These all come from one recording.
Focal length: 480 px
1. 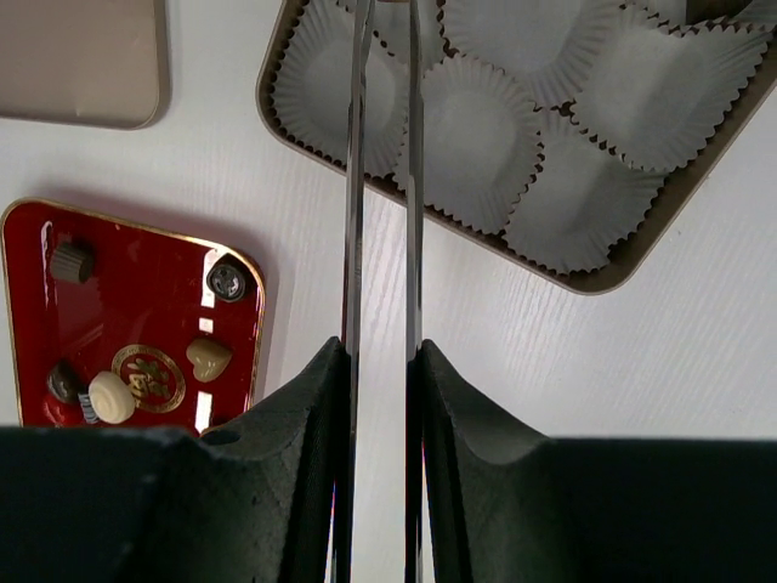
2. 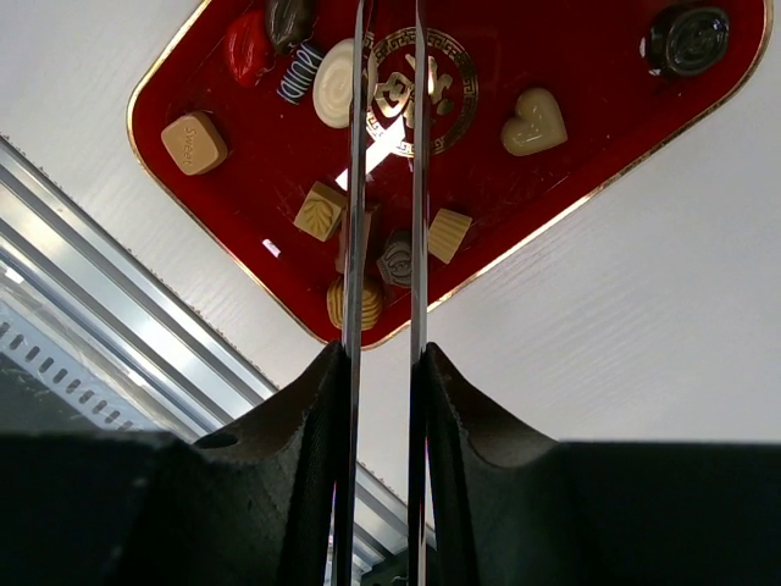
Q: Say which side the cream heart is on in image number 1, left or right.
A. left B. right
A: A.
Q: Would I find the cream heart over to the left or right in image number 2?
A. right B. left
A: A.
